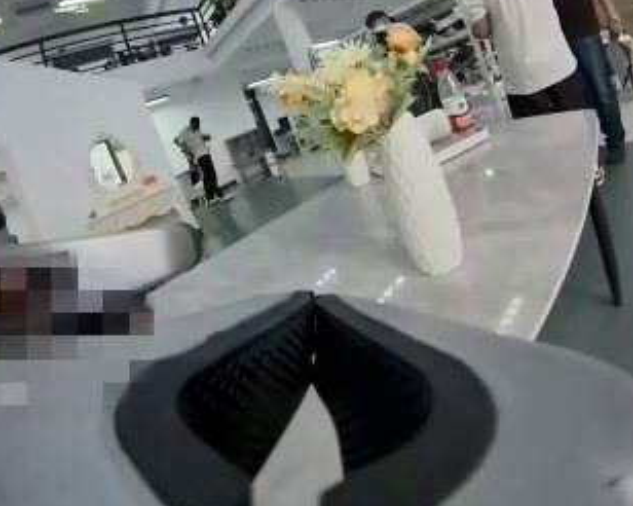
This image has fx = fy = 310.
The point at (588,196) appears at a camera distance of 38.4 cm.
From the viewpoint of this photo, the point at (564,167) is 47.8 cm away.
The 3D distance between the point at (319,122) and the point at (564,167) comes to 47.8 cm.
